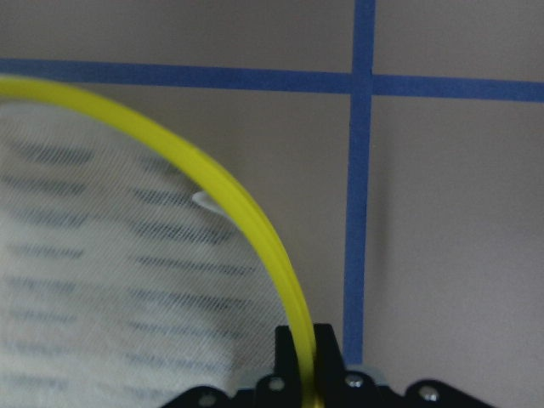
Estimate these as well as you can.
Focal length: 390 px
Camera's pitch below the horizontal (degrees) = 87
